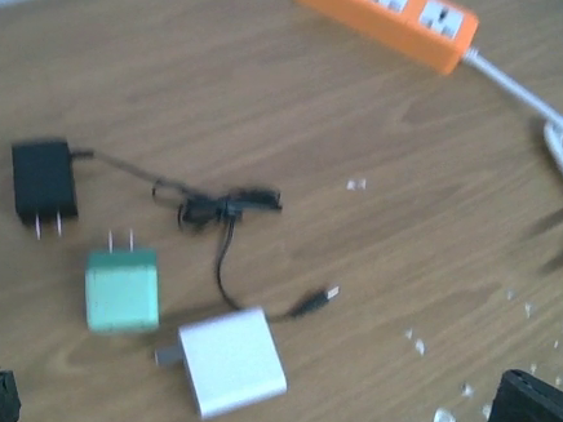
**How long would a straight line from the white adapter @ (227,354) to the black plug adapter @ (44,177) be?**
Measured in 3D, the distance from the white adapter @ (227,354) to the black plug adapter @ (44,177) is 157 millimeters.

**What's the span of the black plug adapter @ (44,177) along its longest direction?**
The object referred to as the black plug adapter @ (44,177) is roughly 54 millimeters long.

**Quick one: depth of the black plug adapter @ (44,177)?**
Measured from the camera, the black plug adapter @ (44,177) is 314 millimeters away.

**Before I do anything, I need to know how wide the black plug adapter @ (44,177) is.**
The black plug adapter @ (44,177) has a width of 35 millimeters.

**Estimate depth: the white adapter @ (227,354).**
From the viewpoint of this photo, the white adapter @ (227,354) is 283 millimeters away.

